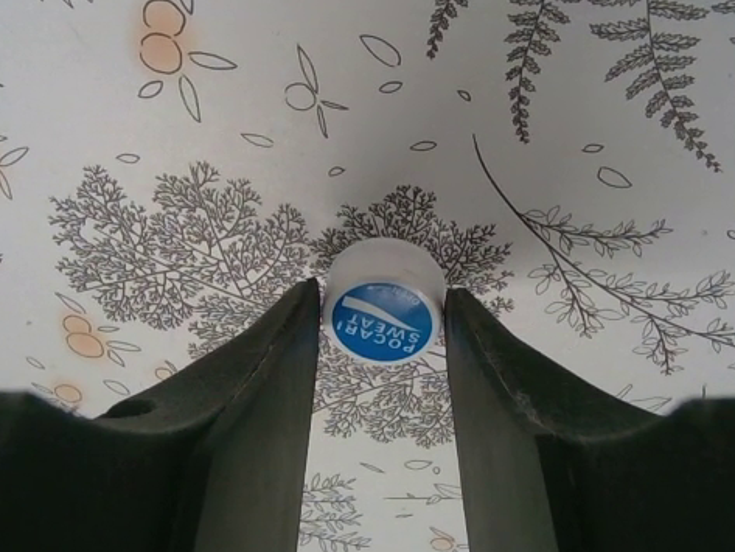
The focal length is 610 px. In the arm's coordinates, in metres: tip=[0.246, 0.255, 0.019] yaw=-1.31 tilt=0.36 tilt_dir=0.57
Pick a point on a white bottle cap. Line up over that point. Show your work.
White bottle cap: at (383, 322)
Spot straight below the gripper: (381, 296)
Offset right in the picture ≈ 0.001 m
Offset up in the picture ≈ 0.000 m
Picture right, in the arm's axes = (cos(yaw), sin(yaw)) = (cos(-1.31), sin(-1.31)) = (0.258, -0.966)
Picture up, in the arm's axes = (-sin(yaw), cos(yaw)) = (0.966, 0.258)
Move = offset right × picture right + offset up × picture up = 0.001 × (0.258, -0.966) + 0.000 × (0.966, 0.258) = (0.000, -0.001) m
Target = tip + move = (0.246, 0.255) + (0.000, -0.001) = (0.246, 0.254) m
Length of the move = √(0.000² + (-0.001)²) = 0.001 m
Already lined up (within 0.02 m)? 0.001 < 0.02, so yes
